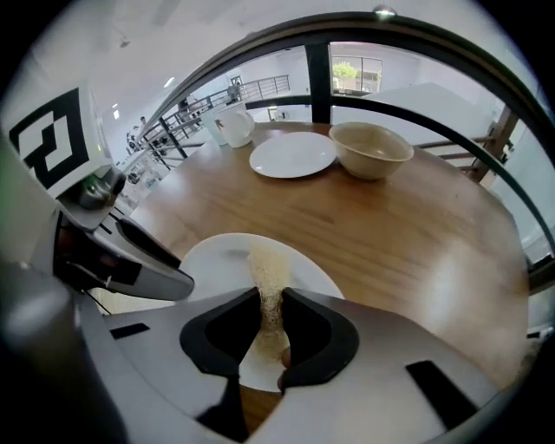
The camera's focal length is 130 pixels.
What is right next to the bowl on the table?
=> A white plate
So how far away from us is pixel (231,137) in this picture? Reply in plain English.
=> The range from the camera to pixel (231,137) is 26.4 centimetres.
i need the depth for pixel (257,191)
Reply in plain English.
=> The image puts pixel (257,191) at a depth of 19.0 centimetres.
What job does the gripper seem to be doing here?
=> Wiping a plate
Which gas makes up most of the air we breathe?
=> Nitrogen
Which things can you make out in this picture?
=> I can see a wooden table, two white plates, a beige bowl, a white cup or jug, a loofah-like sponge, a gripper, a black-and-white marker and railings.
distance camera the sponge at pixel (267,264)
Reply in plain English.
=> The camera is separated from the sponge at pixel (267,264) by 10.6 centimetres.
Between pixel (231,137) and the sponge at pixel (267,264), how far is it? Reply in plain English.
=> The straight-line distance between the sponge at pixel (267,264) and pixel (231,137) is 29.8 centimetres.
